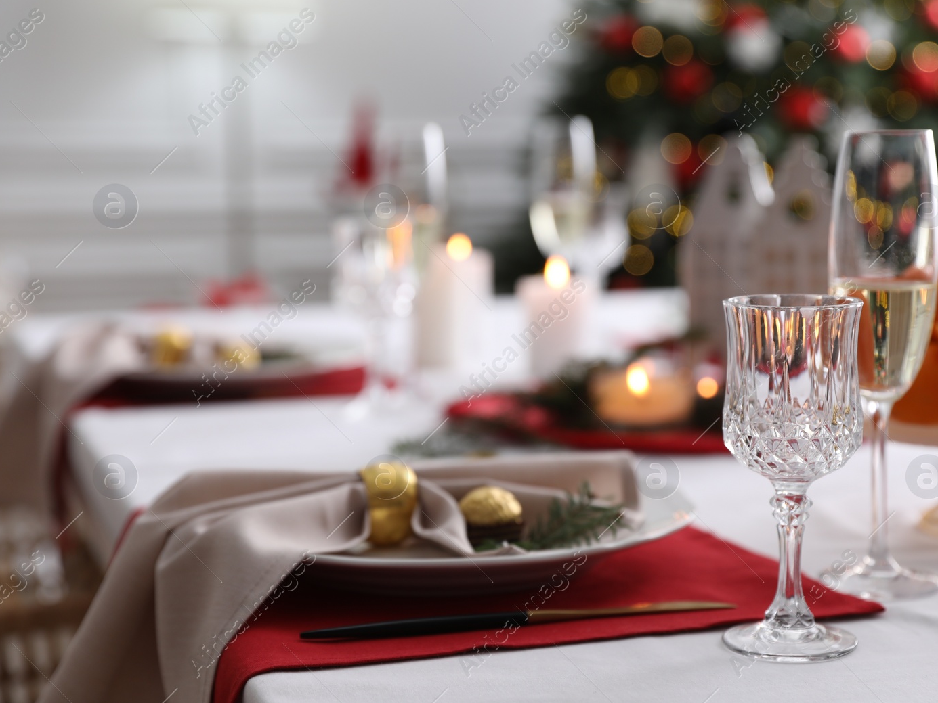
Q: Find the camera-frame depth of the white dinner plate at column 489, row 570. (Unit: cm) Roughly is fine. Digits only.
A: 88
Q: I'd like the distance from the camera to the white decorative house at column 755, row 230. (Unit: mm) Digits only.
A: 1387
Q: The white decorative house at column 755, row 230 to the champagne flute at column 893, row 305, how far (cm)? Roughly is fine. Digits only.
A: 47
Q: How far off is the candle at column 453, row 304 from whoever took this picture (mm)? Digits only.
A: 1560
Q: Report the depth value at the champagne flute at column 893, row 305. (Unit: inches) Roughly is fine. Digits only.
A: 36
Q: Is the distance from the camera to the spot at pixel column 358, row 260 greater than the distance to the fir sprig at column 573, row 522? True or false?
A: true
